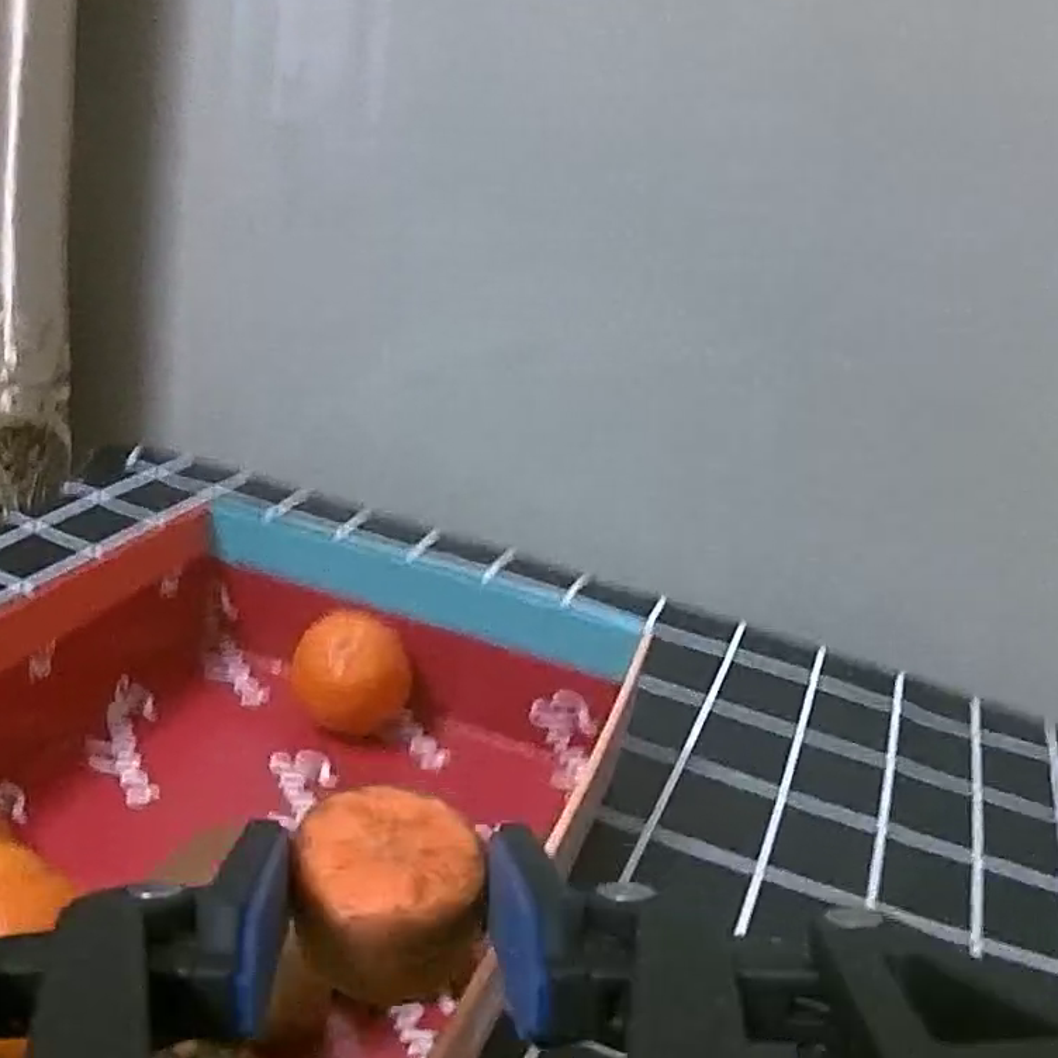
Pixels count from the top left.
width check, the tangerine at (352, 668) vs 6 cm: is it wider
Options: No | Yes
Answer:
No
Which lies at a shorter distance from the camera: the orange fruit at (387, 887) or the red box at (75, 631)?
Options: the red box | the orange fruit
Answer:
the orange fruit
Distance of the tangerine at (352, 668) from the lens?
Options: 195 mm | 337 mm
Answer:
337 mm
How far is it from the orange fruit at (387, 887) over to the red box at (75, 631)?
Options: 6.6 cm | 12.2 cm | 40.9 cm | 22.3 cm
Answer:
22.3 cm
